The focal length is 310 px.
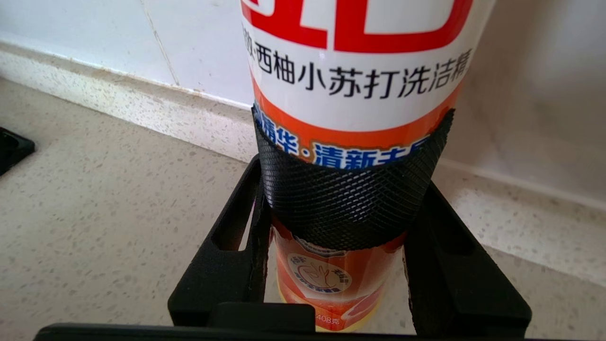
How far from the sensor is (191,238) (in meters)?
0.199

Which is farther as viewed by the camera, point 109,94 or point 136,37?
point 109,94

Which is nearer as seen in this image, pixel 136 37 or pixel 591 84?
pixel 591 84

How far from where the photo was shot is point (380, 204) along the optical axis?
0.264ft

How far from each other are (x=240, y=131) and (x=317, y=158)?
0.156 metres

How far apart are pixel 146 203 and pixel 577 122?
0.253 metres

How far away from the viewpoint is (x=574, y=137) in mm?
135

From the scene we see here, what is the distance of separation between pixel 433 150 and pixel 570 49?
86mm

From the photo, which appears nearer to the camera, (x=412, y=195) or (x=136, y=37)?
(x=412, y=195)

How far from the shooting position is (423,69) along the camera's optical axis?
0.185 feet

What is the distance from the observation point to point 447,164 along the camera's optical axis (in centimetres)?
17.5

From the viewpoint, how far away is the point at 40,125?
29.1 cm

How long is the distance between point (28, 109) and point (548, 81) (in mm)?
423

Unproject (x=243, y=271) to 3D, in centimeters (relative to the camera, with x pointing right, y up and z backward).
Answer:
(-1.6, -2.5, -8.0)

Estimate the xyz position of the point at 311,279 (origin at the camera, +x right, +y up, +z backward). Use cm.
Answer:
(0.3, -3.7, -10.9)

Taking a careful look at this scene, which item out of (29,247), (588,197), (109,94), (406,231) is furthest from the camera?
(109,94)

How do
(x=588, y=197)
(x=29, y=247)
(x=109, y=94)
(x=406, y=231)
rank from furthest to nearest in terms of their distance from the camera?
(x=109, y=94), (x=29, y=247), (x=588, y=197), (x=406, y=231)

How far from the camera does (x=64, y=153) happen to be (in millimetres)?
264

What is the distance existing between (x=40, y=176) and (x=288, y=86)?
0.281m

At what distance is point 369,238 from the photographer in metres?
0.089

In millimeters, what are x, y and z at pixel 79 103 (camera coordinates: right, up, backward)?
(-225, 72, -308)

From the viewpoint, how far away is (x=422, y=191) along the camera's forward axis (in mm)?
88
